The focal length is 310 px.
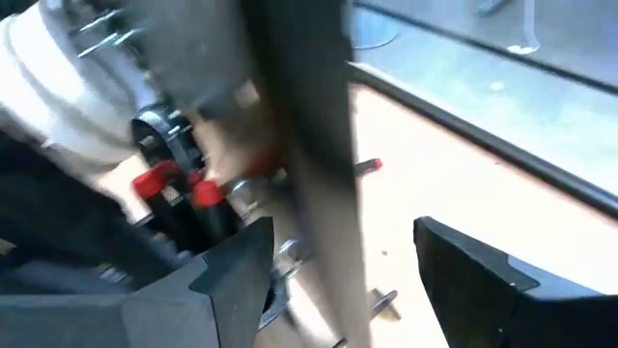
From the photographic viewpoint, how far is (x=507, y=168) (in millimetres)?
404

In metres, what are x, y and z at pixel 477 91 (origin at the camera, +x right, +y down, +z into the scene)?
(0.891, -0.463, 1.702)

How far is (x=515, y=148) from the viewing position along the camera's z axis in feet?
1.34

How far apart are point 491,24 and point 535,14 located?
0.29m

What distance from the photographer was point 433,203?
0.39 m

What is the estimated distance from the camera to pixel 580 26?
74.89 inches

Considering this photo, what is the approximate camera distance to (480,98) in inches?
65.69

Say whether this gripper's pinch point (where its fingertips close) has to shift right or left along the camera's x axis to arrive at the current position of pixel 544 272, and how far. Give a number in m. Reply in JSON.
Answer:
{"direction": "right", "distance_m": 0.038}

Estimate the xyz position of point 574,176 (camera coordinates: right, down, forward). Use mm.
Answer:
(309, 1, 369)

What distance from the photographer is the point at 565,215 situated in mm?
354

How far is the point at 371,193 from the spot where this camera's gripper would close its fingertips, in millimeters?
312

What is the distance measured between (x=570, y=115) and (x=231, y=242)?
75.52 inches

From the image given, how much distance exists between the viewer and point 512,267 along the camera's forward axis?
68 millimetres

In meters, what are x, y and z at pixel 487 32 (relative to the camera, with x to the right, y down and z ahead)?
(1.124, -0.936, 2.021)

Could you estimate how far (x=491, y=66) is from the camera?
5.942ft

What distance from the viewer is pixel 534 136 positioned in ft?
4.78

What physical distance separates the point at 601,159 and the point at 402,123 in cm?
138.2

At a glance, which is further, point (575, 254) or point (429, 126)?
point (429, 126)

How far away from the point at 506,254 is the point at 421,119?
43.8 cm

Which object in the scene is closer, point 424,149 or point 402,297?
point 402,297

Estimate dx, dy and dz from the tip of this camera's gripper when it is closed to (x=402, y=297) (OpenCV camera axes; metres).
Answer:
(0.082, 0.109, 0.220)

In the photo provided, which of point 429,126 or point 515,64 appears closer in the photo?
point 429,126

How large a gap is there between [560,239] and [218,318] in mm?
401

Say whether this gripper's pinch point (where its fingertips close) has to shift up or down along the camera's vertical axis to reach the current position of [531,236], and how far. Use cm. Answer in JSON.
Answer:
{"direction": "down", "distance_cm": 4.9}

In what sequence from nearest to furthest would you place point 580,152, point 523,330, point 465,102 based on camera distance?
point 523,330
point 580,152
point 465,102

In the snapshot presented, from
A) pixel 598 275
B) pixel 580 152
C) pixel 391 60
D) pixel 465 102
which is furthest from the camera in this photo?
pixel 391 60

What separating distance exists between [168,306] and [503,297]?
6.1 centimetres
